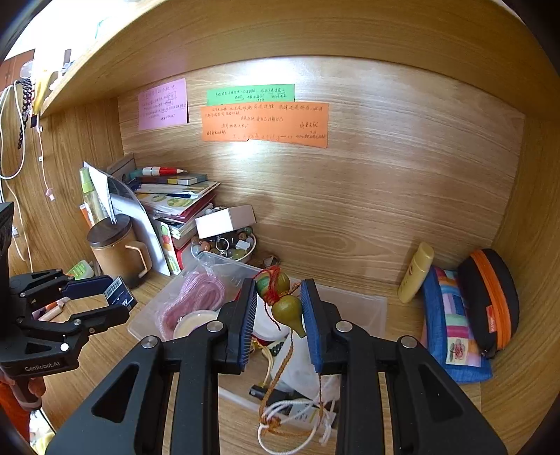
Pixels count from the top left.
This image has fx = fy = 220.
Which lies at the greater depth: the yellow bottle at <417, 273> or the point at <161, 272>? The point at <161, 272>
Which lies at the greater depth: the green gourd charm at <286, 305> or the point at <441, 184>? The point at <441, 184>
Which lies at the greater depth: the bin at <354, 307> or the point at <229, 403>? The bin at <354, 307>
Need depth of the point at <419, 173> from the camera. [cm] 24.4 centimeters
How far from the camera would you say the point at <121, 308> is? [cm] 13.5 centimeters
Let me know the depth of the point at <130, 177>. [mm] 385 millimeters
